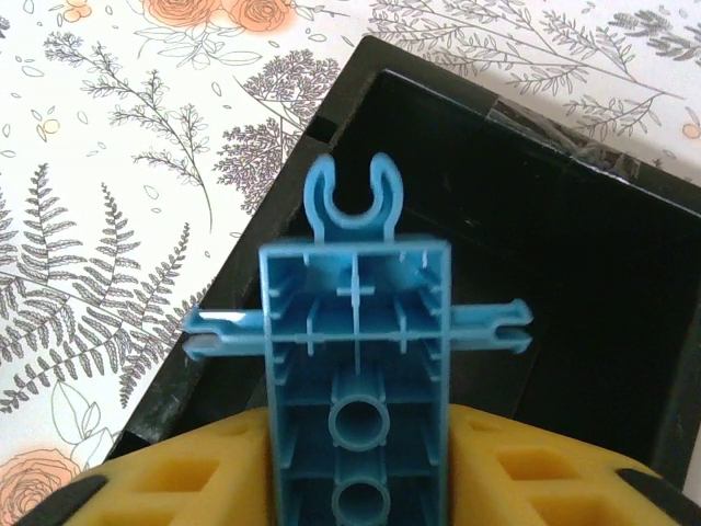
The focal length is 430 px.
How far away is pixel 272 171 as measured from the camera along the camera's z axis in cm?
19.6

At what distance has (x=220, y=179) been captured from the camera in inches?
7.62

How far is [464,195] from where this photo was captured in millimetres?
158

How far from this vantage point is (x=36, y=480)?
0.159 m

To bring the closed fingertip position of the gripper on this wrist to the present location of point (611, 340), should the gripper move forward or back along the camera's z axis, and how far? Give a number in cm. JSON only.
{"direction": "forward", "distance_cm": 4.3}

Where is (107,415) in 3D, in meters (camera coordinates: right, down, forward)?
(-0.097, 0.060, 0.166)

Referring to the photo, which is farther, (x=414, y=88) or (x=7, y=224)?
(x=7, y=224)

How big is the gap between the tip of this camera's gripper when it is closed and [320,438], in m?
0.016

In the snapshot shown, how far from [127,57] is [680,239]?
0.241 m

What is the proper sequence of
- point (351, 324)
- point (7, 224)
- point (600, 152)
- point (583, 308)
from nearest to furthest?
point (351, 324) → point (600, 152) → point (583, 308) → point (7, 224)

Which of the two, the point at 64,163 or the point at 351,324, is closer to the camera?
the point at 351,324

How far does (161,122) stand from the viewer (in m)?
0.199

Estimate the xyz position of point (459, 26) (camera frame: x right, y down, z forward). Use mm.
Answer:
(55, -124, 222)

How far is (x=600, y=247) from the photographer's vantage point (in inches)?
5.68

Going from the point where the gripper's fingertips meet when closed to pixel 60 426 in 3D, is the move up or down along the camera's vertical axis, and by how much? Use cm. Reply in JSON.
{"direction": "down", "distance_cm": 2.8}

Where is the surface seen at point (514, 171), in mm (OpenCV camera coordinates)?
(50, -28, 132)

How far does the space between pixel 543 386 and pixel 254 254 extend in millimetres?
126

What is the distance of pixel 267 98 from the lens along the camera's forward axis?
0.206 m

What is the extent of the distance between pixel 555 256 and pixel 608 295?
2.3cm

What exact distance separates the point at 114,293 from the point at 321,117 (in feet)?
0.402

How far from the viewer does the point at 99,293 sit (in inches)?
7.00

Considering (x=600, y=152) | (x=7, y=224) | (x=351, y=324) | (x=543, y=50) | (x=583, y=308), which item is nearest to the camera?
(x=351, y=324)

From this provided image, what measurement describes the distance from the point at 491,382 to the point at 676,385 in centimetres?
7.7

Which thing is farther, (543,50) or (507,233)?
(543,50)

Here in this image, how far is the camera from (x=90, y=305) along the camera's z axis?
0.579 ft

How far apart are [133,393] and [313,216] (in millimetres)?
137

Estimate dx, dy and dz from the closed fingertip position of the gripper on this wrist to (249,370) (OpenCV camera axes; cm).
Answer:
(-3.7, 0.1, 5.2)
